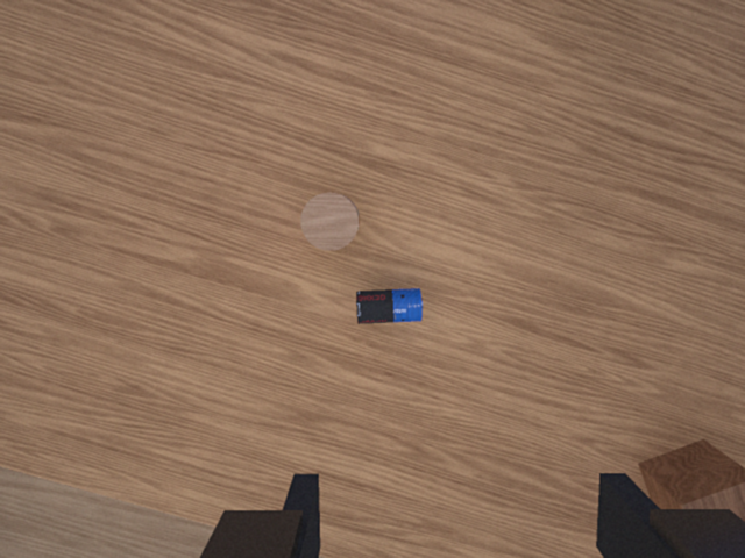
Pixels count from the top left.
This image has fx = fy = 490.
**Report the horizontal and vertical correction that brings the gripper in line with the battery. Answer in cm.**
left by 1.1 centimeters and up by 0.8 centimeters

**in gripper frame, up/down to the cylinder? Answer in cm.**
up by 7.2 centimeters

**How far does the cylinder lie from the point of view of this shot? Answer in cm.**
33.6 centimeters

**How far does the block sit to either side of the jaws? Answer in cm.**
right by 22.7 centimeters

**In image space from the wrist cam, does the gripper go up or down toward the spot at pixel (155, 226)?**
up

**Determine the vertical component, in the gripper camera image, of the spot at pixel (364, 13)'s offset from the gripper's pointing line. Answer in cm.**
up by 22.5 centimeters

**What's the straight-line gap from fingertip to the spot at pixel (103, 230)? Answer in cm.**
36.3 centimeters

